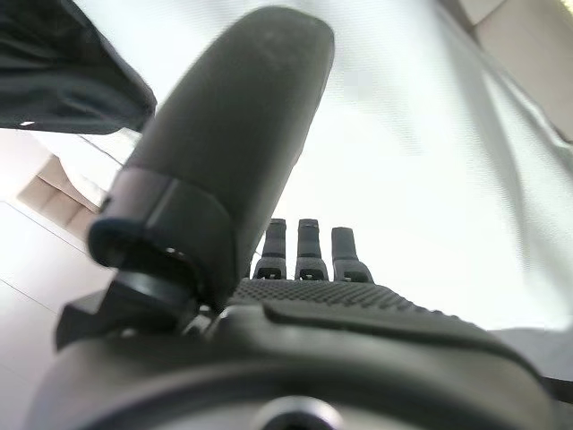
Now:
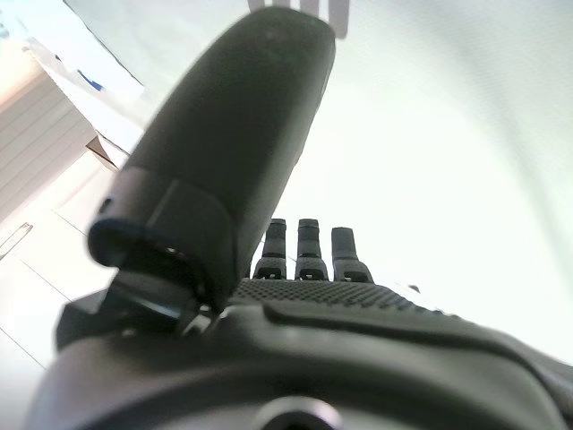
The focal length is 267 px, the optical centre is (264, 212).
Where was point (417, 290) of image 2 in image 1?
hidden
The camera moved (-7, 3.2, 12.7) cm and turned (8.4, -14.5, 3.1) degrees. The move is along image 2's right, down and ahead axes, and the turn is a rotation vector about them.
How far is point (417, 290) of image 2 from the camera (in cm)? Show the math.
Same point in image 1: hidden, so can't triangulate
Depth by eye: about 53.5 cm
